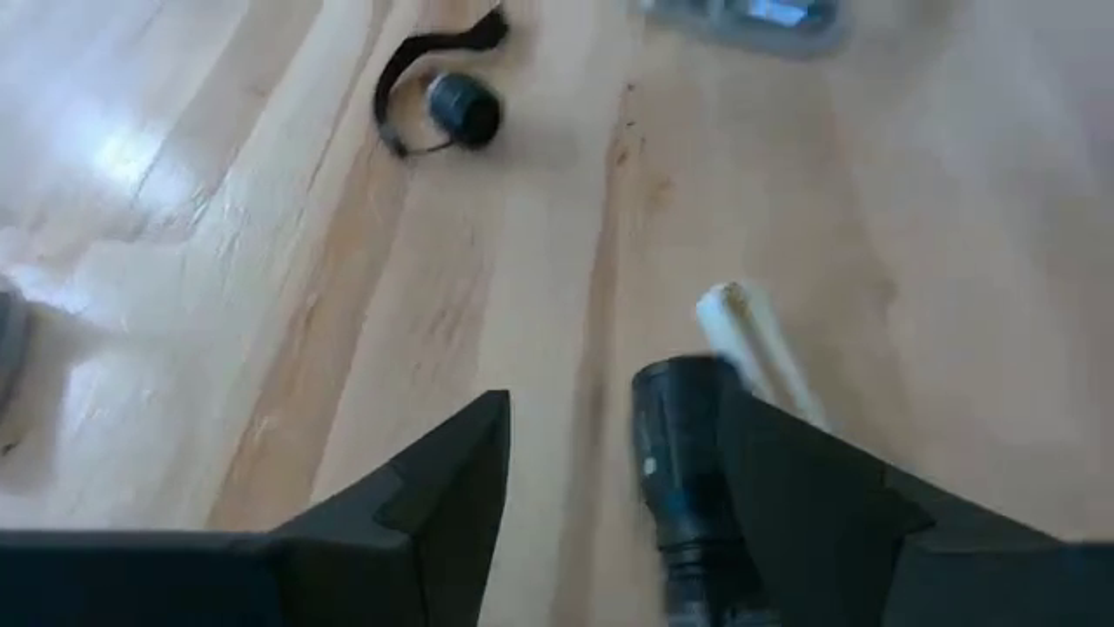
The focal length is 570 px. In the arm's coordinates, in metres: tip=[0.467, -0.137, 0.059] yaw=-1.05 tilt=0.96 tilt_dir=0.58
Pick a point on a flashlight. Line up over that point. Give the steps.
Flashlight: pixel (683, 467)
Where the gripper would land: (614, 509)
Offset right in the picture ≈ 0.019 m
Offset up in the picture ≈ 0.004 m
Picture right, in the arm's axes = (cos(yaw), sin(yaw)) = (cos(-1.05), sin(-1.05)) = (0.498, -0.867)
Picture up, in the arm's axes = (-sin(yaw), cos(yaw)) = (0.867, 0.498)
Move = offset right × picture right + offset up × picture up = 0.019 × (0.498, -0.867) + 0.004 × (0.867, 0.498) = (0.013, -0.014) m
Target = tip + move = (0.467, -0.137) + (0.013, -0.014) = (0.480, -0.151) m
Length of the move = √(0.013² + (-0.014)²) = 0.019 m
Lined up to begin with (within 0.02 m)? 0.019 < 0.02, so yes
